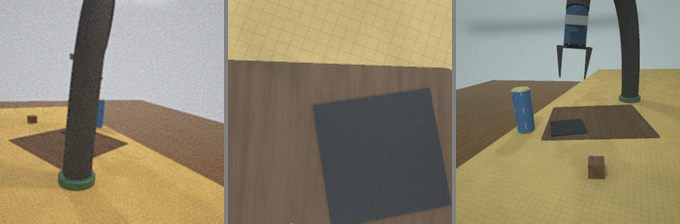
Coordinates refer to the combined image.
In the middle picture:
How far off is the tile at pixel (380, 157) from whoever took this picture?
0.278 metres.
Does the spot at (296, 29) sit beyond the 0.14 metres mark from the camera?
Yes.
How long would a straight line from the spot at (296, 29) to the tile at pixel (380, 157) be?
0.135 metres.
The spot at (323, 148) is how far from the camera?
0.279 metres.
